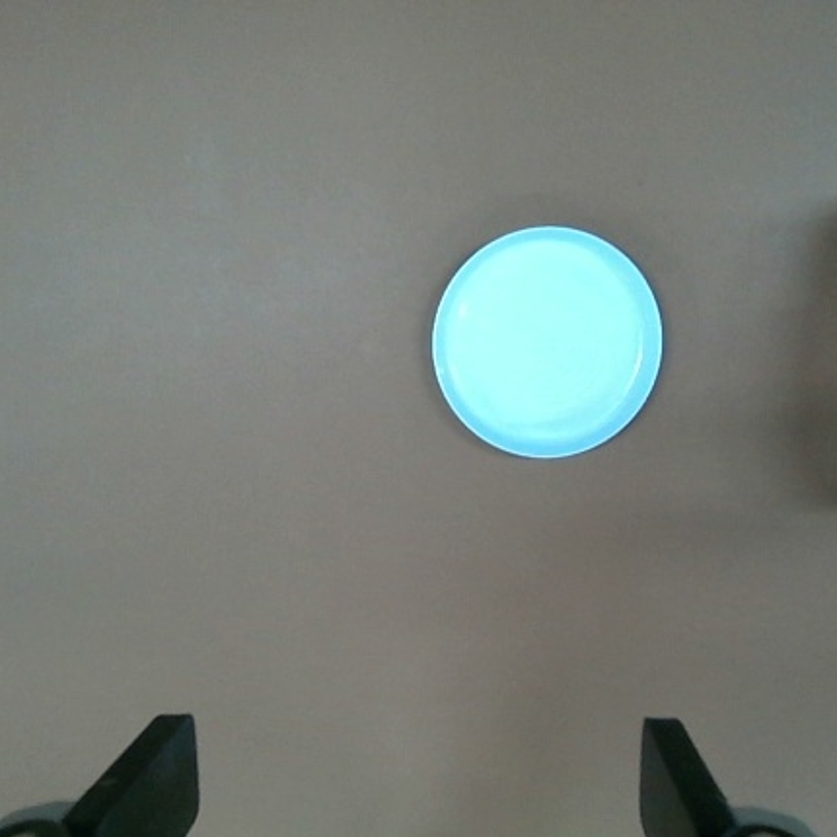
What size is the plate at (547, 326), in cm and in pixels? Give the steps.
True size ~ 18.6 cm
Edge pixels: (433, 341), (662, 341)
Size in the image = 662 - 433 = 229 px
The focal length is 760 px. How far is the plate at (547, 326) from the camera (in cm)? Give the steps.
Depth = focal length * true size / size in the image = 760 * 18.6 / 229 = 61.7 cm
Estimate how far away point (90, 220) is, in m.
0.62
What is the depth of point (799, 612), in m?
0.66
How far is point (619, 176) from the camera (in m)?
0.60
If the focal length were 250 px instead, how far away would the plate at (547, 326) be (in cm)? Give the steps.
Depth = focal length * true size / size in the image = 250 * 18.6 / 229 = 20.3 cm
